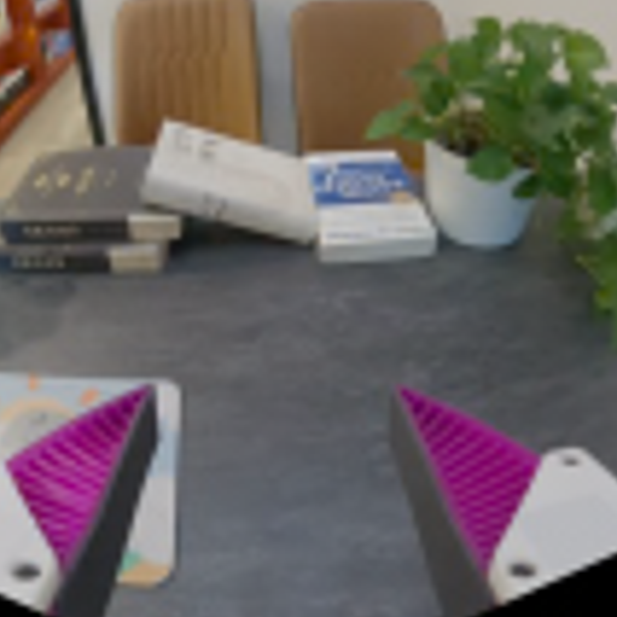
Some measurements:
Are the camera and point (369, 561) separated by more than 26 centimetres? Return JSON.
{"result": true}
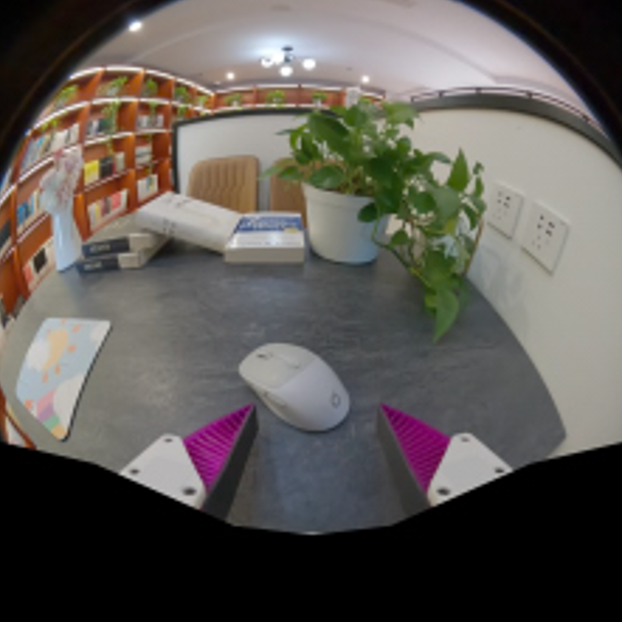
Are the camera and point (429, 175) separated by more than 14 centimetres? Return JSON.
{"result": true}
